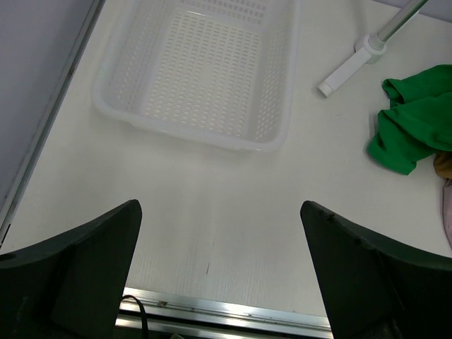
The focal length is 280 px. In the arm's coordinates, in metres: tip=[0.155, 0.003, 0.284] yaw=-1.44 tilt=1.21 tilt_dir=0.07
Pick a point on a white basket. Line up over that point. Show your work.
White basket: at (193, 70)
Spot straight below the gripper: (194, 245)
Gap right in the picture ≈ -0.017 m
Gap up in the picture ≈ 0.313 m
Picture right, in the arm's axes = (cos(yaw), sin(yaw)) = (cos(-1.44), sin(-1.44)) = (0.130, -0.991)
Picture up, in the arm's axes = (-sin(yaw), cos(yaw)) = (0.991, 0.130)
Move = gap right · picture right + gap up · picture up = -0.017 · (0.130, -0.991) + 0.313 · (0.991, 0.130) = (0.308, 0.058) m
New position = tip + move = (0.155, 0.003) + (0.308, 0.058) = (0.463, 0.061) m
Distance to move = √(0.308² + 0.058²) = 0.313 m
Lined up before moving (within 0.02 m)? 0.313 ≥ 0.02, so no
